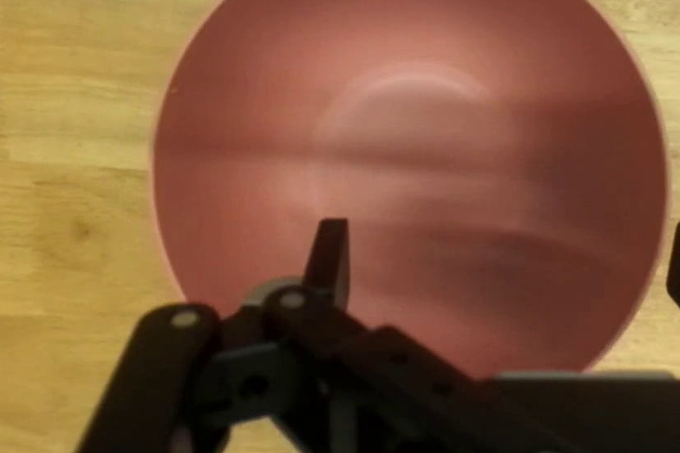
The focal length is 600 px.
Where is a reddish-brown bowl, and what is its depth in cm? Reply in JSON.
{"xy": [407, 95], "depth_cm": 26.3}
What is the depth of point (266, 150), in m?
0.251
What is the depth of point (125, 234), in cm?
28.6
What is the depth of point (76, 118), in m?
0.277
